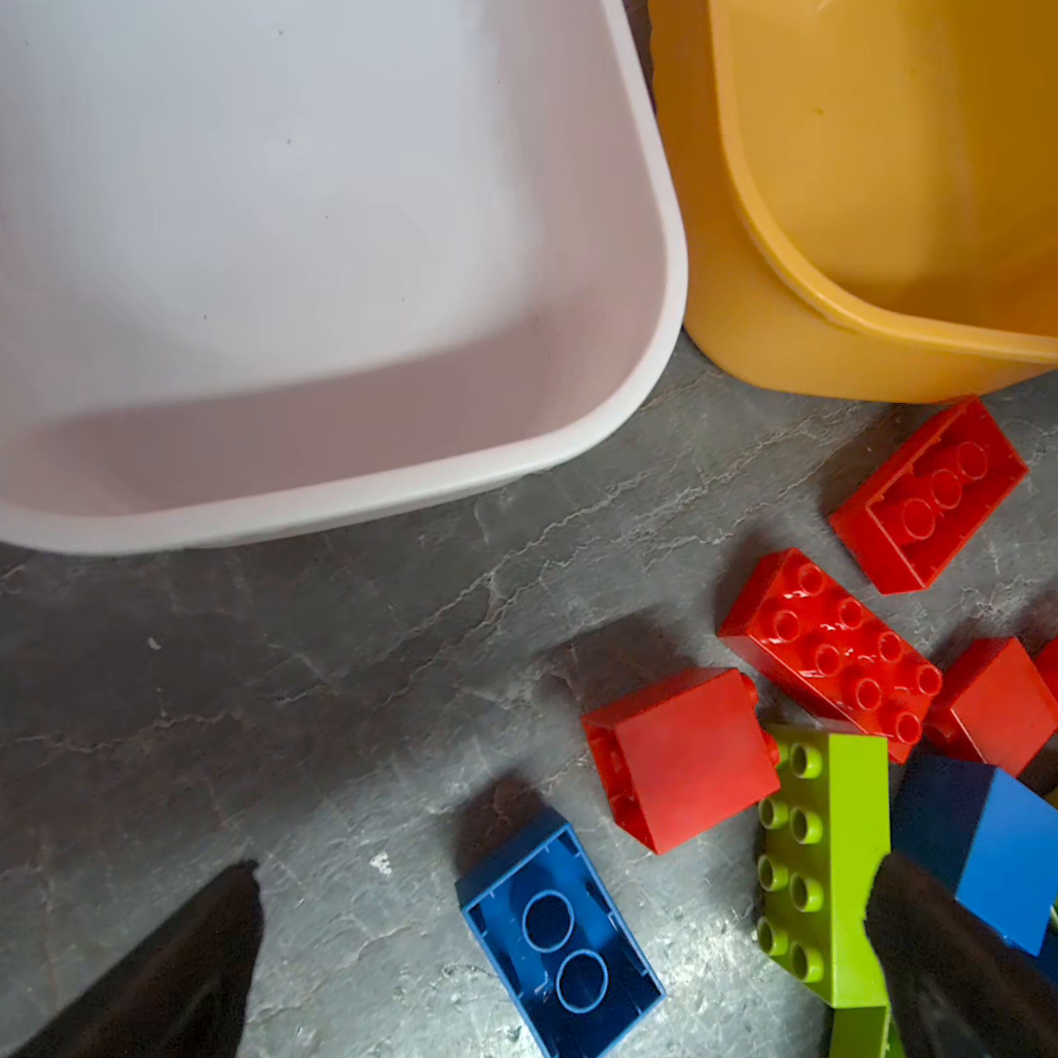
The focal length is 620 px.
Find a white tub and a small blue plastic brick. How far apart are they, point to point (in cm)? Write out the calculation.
White tub: pixel (223, 271), depth: about 17.7 cm
Small blue plastic brick: pixel (539, 909), depth: about 15.6 cm
Difference in the image plane: about 18.4 cm
Depth difference = 17.7 - 15.6 = 2.1 cm
Distance = sqrt(difference in the image plane^2 + depth difference^2) = sqrt(18.4^2 + 2.1^2) = 18.5 cm
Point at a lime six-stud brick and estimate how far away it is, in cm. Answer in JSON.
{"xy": [824, 818], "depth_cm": 16.7}
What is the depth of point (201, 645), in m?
0.162
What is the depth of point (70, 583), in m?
0.157
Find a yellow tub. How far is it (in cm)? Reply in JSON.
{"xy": [928, 165], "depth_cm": 25.4}
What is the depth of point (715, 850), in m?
0.188
